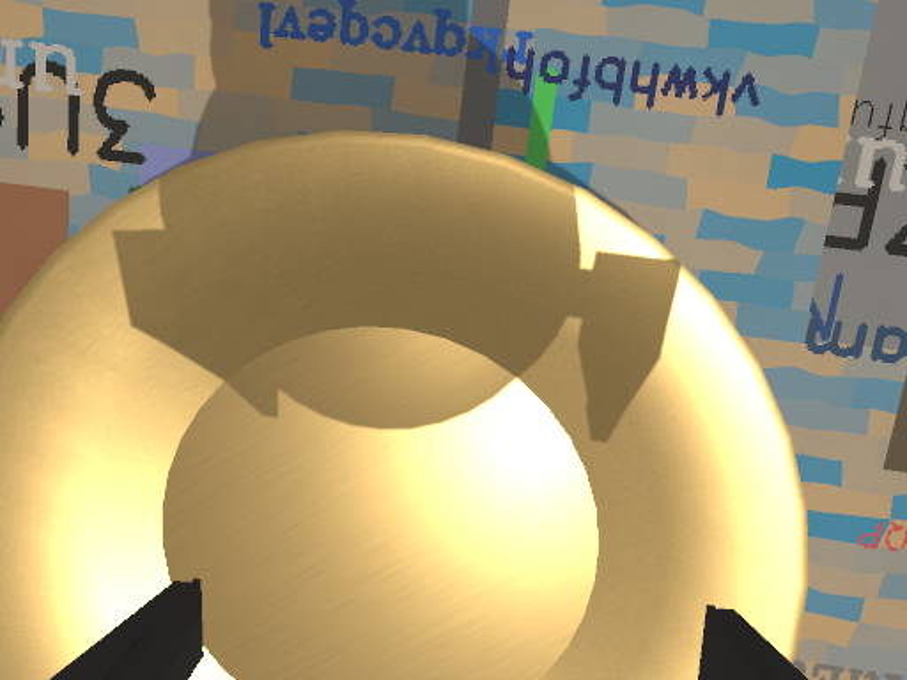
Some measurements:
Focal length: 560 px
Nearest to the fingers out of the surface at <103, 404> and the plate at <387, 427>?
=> The plate
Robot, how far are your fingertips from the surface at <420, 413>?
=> Around 0.072 m
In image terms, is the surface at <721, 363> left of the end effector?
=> No
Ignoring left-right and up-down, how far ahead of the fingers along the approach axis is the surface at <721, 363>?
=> Around 0.050 m
